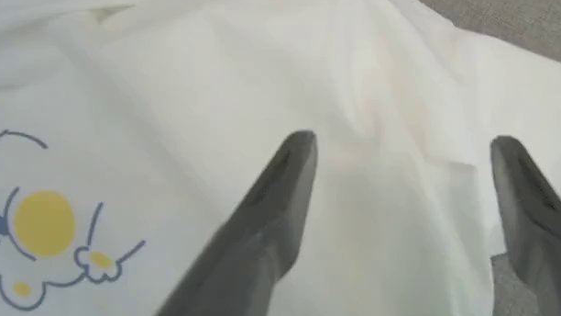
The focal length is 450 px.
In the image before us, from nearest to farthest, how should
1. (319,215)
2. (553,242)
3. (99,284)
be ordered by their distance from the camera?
(553,242)
(319,215)
(99,284)

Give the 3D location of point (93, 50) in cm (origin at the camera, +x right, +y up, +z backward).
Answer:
(-6.8, 4.0, -18.4)

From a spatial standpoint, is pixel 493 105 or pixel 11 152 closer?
pixel 493 105

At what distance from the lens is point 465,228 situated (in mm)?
147

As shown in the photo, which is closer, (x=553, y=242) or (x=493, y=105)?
(x=553, y=242)

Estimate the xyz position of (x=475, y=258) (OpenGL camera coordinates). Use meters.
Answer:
(0.065, -0.034, -0.147)

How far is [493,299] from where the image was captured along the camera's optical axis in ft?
0.489

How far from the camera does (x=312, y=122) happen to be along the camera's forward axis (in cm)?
16.0

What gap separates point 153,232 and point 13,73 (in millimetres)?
88

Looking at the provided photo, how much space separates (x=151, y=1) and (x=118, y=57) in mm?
26

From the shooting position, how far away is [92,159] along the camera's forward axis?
0.193 metres

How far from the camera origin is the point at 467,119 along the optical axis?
159 mm

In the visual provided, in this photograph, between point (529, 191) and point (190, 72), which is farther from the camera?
point (190, 72)

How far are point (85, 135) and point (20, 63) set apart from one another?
0.136 ft

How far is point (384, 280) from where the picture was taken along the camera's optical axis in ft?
0.523

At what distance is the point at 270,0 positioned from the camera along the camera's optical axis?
0.162m

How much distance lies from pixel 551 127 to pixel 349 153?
8.6 cm

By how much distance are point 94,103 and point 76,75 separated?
1.4 centimetres

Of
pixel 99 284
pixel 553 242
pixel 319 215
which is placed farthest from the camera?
pixel 99 284

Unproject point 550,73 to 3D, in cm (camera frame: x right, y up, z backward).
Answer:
(11.4, 3.5, -17.3)

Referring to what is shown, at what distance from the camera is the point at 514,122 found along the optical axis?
167mm

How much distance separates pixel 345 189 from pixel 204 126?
5.5cm

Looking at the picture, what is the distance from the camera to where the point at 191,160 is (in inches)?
6.81
